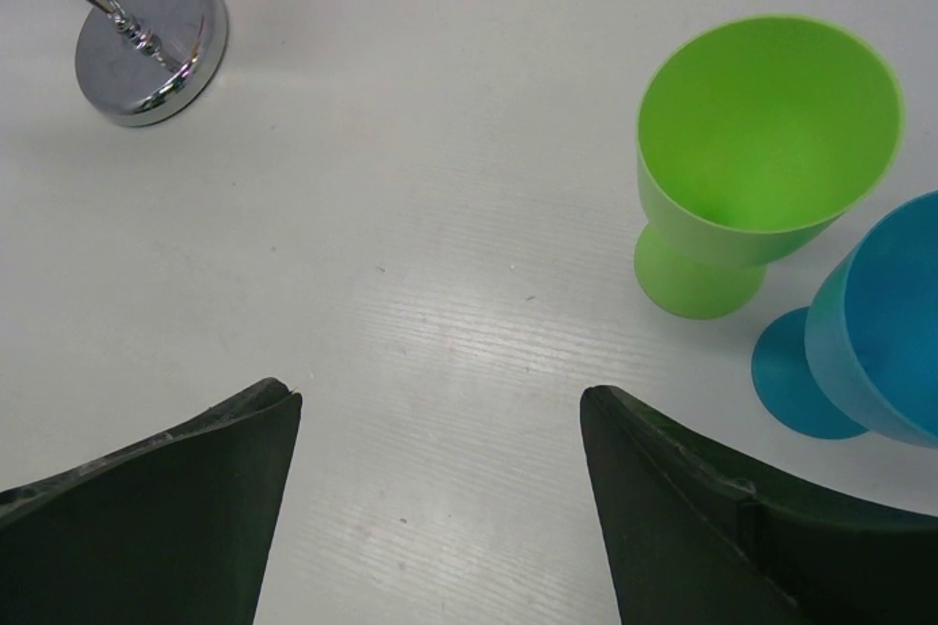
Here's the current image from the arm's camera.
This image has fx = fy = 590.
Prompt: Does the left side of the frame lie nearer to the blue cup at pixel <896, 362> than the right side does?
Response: no

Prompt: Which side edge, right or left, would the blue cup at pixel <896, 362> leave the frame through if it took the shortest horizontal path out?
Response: right

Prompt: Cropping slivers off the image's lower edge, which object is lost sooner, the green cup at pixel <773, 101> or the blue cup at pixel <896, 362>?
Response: the blue cup

